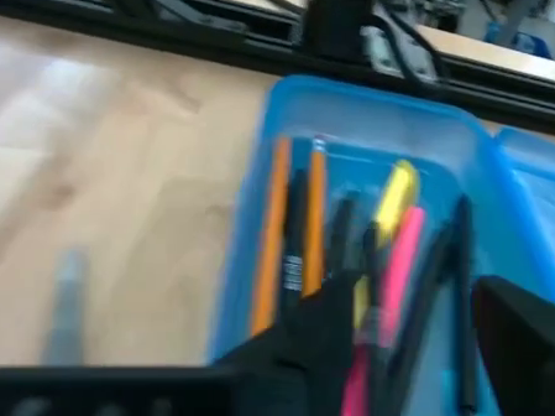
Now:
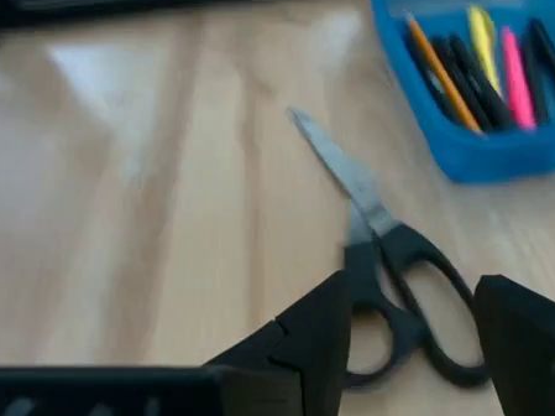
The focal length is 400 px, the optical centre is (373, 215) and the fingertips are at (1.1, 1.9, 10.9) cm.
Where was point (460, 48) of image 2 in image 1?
[351, 220]
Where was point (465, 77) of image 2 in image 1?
[338, 261]
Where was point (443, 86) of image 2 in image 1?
[303, 267]
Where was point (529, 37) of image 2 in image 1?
[449, 227]
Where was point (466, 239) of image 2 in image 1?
out of view
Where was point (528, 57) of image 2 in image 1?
[433, 261]
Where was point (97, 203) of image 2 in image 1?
out of view
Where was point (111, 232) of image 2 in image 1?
out of view
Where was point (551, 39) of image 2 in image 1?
[474, 232]
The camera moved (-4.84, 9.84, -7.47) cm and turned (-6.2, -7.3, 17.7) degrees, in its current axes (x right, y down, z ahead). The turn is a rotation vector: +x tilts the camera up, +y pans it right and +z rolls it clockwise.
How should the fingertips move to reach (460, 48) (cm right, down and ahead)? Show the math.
In image 1: (351, 220)
Lens distortion: small
With the camera's turn undone = (351, 220) rotated by (6.2, 7.3, -17.7) degrees = (397, 176)
Shift in y = 176 - 48 = 128 px
Pixels from centre = 176 - 215 = -39 px
Depth = (focal length * move down - pixels from centre * move ahead) / shift = (400 * 9.84 - (-39) * (-7.47)) / 128 = (3936 - 291.33) / 128 = 3644.67 / 128 = 28.5 cm
Right of the camera = (x - centre x) * depth / focal length = (460 - 373) * 28.5 / 400 = 6.2 cm
Down from the camera = (y - centre y) * depth / focal length = (48 - 215) * 28.5 / 400 = -11.9 cm
Offset = (right, down, depth) - fingertips = (6.2, -11.9, 28.5) - (1.1, 1.9, 10.9) = (5.1, -13.8, 17.6) cm
Between the fingers? no
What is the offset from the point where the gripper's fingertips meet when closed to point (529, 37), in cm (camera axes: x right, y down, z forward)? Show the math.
In image 1: (449, 227)
Lens distortion: small
With the camera's turn undone = (449, 227) rotated by (6.2, 7.3, -17.7) degrees = (497, 151)
Shift in y = 151 - 37 = 114 px
Pixels from centre = 151 - 215 = -64 px
Depth = (focal length * move down - pixels from centre * move ahead) / shift = (400 * 9.84 - (-64) * (-7.47)) / 114 = (3936 - 478.08) / 114 = 3457.92 / 114 = 30.3 cm
Right of the camera: about 12.0 cm
Down from the camera: about -13.6 cm
Offset = (right, down, depth) - fingertips = (12.0, -13.6, 30.3) - (1.1, 1.9, 10.9) = (10.9, -15.5, 19.4) cm
Between the fingers? no
